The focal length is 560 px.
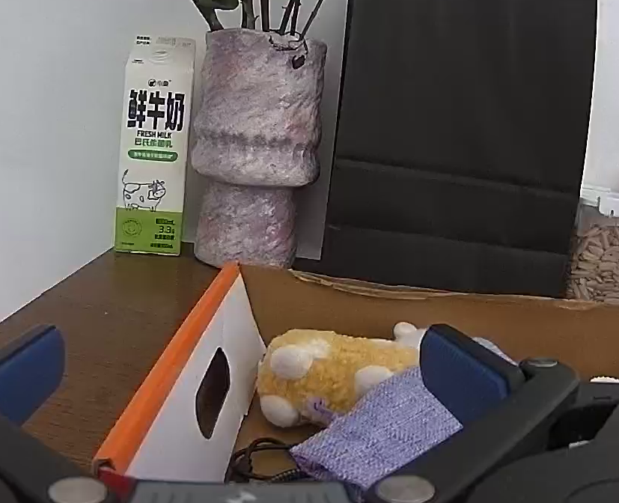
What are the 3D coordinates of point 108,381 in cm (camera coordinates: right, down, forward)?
(-12.5, 8.5, 33.2)

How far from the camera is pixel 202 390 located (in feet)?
0.823

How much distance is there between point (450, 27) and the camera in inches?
19.77

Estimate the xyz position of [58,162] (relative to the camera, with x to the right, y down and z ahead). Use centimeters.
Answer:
(-32.4, -11.2, 66.5)

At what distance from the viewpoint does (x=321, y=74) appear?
0.546 m

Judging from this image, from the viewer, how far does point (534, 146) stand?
51.2 cm

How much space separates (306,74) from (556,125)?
253 mm

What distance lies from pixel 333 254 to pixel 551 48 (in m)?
0.299

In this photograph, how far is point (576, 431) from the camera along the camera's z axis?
89 millimetres

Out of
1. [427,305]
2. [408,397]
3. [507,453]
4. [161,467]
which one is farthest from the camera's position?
[427,305]

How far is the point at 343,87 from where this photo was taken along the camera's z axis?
1.694ft

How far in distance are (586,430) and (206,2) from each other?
0.505 metres

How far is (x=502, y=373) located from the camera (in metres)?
0.104

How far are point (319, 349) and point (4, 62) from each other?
0.609m

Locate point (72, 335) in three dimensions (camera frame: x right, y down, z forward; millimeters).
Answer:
(-170, 65, 380)

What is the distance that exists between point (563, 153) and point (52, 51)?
2.016 ft

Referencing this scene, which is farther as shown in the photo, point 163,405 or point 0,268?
point 0,268

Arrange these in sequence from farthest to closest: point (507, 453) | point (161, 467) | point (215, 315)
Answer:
point (215, 315) → point (161, 467) → point (507, 453)

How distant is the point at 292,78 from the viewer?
51.3 cm

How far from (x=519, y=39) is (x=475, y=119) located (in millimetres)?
94

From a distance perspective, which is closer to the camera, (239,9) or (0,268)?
(239,9)

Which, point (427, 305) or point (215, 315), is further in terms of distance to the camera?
point (427, 305)

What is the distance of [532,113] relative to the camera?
505 mm
